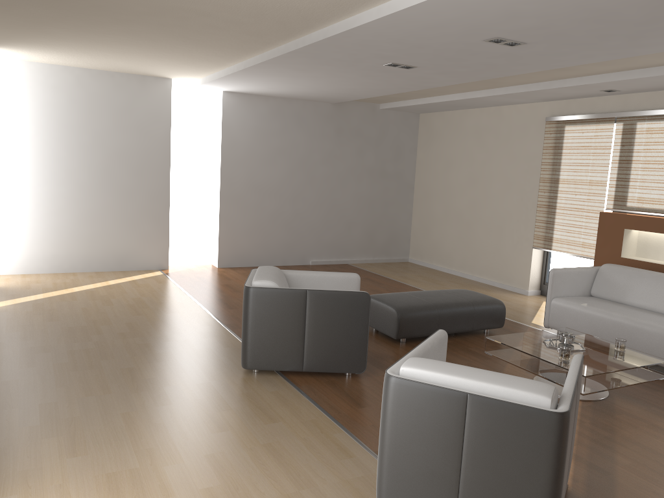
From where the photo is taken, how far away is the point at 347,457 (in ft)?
10.0

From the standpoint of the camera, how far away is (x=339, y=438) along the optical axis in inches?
129

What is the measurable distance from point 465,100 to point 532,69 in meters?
2.40

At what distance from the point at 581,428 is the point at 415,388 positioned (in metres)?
1.78

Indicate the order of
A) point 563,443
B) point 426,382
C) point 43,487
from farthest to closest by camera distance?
point 43,487
point 426,382
point 563,443

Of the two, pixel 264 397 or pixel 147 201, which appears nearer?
pixel 264 397

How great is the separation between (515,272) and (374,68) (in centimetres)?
367

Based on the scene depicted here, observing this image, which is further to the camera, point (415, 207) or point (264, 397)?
point (415, 207)

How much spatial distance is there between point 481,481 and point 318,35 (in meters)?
3.52

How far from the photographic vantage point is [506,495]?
2262mm

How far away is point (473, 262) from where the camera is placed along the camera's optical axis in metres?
8.55

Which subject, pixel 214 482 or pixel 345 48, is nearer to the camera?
pixel 214 482

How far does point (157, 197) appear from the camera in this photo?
25.7ft

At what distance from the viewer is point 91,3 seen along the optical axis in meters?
4.12

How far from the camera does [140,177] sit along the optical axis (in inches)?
302

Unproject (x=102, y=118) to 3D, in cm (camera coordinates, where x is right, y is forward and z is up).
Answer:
(-294, 735, 167)

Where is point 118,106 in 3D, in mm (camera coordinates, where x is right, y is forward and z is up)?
(-2752, 7429, 1839)

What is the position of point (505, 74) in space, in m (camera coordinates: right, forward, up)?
(1.68, 5.58, 1.69)

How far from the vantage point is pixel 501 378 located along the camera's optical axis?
92.7 inches

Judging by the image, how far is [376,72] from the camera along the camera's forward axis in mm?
5835

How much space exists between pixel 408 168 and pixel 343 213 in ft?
4.68

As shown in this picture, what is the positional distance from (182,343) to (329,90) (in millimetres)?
4013

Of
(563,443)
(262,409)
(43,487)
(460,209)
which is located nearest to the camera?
(563,443)
